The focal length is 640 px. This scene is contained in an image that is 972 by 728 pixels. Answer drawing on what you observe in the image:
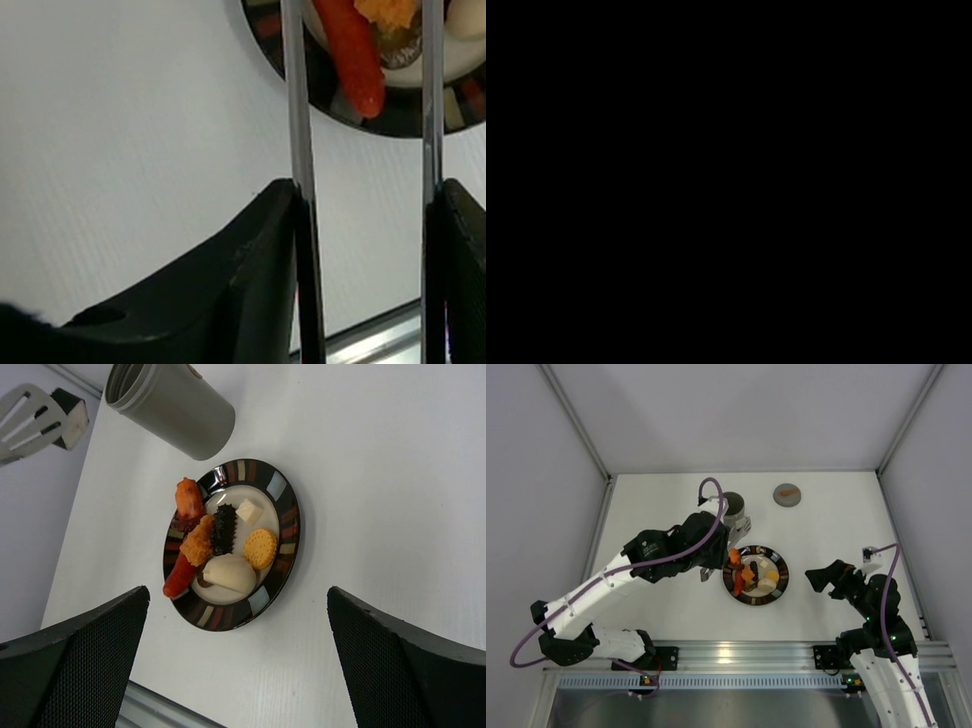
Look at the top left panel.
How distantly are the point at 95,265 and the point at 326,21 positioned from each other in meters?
0.219

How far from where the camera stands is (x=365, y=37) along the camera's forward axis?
37.8cm

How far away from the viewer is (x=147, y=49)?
0.422 m

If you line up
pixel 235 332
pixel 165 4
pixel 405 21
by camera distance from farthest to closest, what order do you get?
1. pixel 165 4
2. pixel 405 21
3. pixel 235 332

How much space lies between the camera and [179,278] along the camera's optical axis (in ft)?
0.310

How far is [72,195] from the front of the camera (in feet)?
1.445

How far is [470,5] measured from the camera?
35.4 cm

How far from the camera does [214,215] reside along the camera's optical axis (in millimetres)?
438

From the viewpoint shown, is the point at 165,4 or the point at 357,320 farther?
the point at 357,320

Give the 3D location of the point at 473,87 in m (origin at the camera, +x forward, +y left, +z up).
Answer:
(0.397, -0.150, 0.061)

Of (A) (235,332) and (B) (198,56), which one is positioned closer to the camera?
(A) (235,332)

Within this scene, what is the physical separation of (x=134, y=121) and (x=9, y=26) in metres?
0.097

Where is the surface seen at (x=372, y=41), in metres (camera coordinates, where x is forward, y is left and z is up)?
(0.380, -0.079, 0.086)

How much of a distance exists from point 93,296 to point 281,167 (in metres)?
0.149

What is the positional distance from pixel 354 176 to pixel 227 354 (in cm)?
35.9

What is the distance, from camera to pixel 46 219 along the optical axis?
444 mm

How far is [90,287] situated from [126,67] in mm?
146

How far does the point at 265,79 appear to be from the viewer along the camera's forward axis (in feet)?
1.382

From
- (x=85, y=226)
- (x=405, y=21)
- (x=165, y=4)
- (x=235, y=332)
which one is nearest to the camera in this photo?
(x=235, y=332)

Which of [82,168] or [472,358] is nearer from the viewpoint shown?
[472,358]

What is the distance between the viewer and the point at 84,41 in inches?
16.66

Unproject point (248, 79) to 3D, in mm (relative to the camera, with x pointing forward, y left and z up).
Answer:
(422, -4, 68)

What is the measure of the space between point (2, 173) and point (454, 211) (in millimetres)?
374
